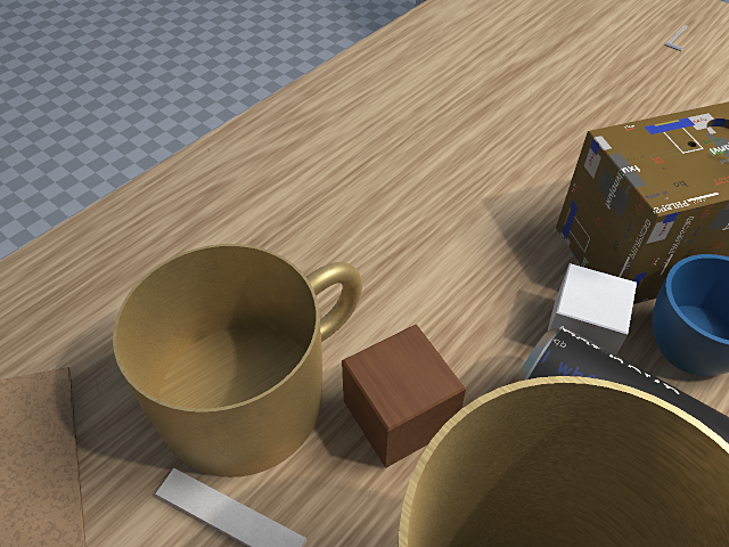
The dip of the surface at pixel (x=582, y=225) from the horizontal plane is 90 deg.
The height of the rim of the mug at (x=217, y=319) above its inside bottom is 6 centimetres.
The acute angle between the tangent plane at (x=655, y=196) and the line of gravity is 90 deg.
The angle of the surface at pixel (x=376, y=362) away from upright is 90 deg.
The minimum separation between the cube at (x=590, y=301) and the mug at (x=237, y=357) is 10 centimetres.
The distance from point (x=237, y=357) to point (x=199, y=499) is 7 centimetres.
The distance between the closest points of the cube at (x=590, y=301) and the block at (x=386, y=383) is 6 centimetres.
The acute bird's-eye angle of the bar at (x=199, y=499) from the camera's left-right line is 27 deg.
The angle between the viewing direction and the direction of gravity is 39 deg.
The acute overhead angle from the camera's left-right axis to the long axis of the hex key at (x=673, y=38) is 50 deg.
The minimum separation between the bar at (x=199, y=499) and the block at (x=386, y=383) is 5 centimetres.
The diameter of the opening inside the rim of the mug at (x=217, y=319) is 8 centimetres.
